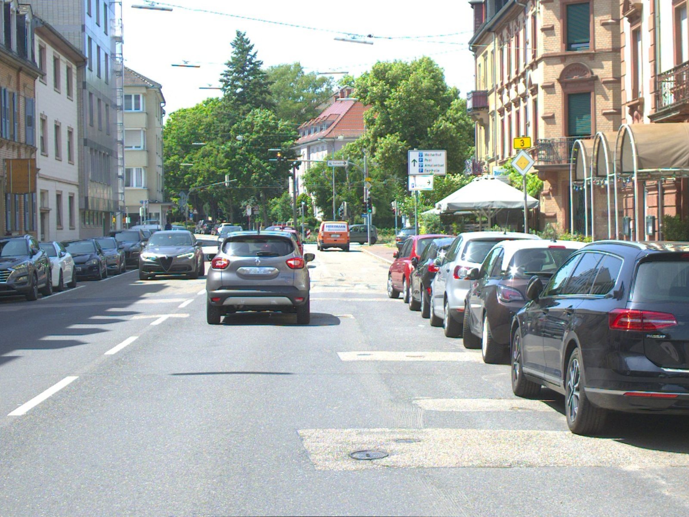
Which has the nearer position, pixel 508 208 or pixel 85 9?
pixel 508 208

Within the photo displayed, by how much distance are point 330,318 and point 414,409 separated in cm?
1352

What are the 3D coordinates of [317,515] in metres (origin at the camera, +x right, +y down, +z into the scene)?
(-0.15, 1.40, 8.09)

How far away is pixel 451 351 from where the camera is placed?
19.5 metres

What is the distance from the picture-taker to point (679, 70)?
3710 cm

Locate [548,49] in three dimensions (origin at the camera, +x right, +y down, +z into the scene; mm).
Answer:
(8106, -8228, 58674)

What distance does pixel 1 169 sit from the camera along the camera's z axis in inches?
1990

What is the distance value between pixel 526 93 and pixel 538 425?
2161 inches

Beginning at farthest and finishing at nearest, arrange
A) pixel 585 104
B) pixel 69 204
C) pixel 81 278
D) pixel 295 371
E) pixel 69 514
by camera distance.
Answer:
pixel 69 204, pixel 585 104, pixel 81 278, pixel 295 371, pixel 69 514

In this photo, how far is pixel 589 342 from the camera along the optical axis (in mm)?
10315

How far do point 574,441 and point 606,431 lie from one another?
267 mm

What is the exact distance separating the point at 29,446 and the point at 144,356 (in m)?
7.75

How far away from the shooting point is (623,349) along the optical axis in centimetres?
1037

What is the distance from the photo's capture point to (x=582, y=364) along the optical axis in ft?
37.5

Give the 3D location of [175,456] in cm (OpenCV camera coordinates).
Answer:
(-115, 134, 1002)

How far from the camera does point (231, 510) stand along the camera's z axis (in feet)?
26.6

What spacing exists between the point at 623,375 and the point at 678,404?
0.41 meters

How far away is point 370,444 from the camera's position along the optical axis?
35.1 ft

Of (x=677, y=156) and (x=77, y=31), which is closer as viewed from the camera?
(x=677, y=156)

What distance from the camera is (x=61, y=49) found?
206 feet

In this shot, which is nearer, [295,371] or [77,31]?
[295,371]

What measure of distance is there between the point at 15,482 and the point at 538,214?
5450 cm

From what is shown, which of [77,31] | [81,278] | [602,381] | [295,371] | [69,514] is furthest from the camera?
[77,31]
